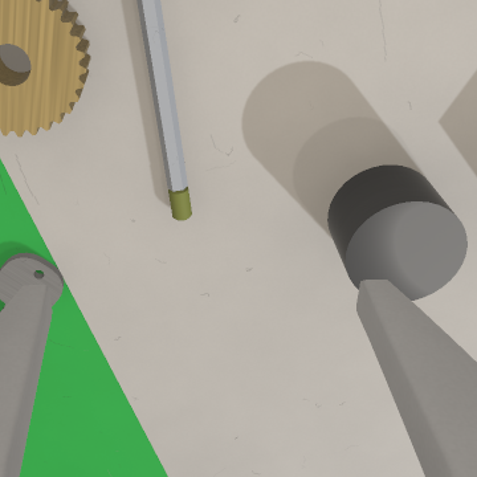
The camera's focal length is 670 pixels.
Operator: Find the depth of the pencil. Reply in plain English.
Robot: Approximately 0.215 m.
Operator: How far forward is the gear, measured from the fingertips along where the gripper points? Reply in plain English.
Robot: Something like 0.072 m.
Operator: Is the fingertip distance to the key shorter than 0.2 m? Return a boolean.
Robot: true
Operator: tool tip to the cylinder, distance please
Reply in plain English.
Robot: I'd put it at 0.087 m.
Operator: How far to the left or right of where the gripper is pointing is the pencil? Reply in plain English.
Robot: About 0.008 m to the left.
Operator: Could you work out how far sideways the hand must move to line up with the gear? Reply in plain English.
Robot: Probably 0.058 m to the left.
